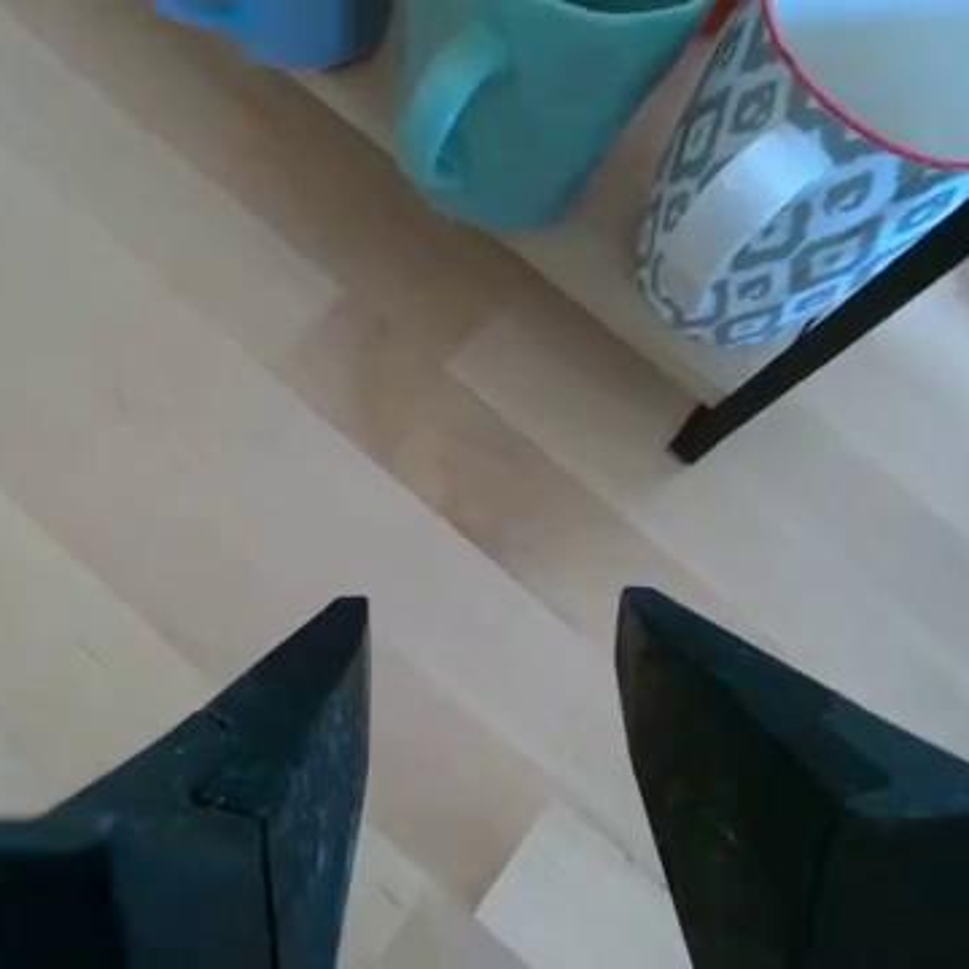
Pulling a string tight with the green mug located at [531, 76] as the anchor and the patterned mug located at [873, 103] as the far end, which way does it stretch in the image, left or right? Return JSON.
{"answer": "right"}

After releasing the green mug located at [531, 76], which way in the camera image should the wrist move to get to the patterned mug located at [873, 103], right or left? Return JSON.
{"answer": "right"}

